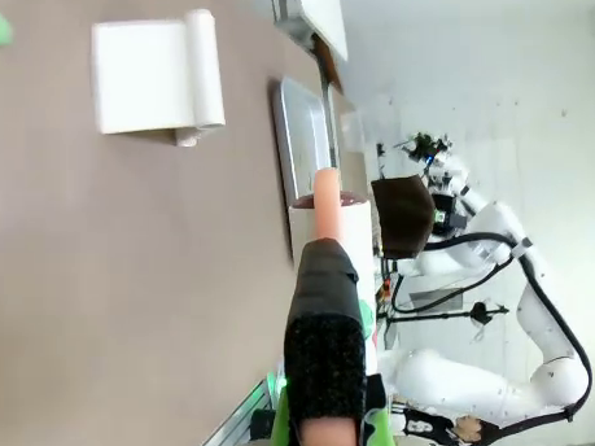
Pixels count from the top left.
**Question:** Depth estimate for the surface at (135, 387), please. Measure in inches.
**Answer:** 15.4 inches

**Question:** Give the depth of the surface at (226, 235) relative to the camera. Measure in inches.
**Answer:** 23.9 inches

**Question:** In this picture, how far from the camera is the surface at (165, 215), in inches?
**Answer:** 18.7 inches

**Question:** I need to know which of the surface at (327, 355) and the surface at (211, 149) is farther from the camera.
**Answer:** the surface at (211, 149)

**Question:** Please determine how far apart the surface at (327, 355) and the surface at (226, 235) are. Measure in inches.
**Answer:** 20.4 inches

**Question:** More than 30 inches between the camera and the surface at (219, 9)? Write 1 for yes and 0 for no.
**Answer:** 0

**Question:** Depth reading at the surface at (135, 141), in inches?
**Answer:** 17.2 inches

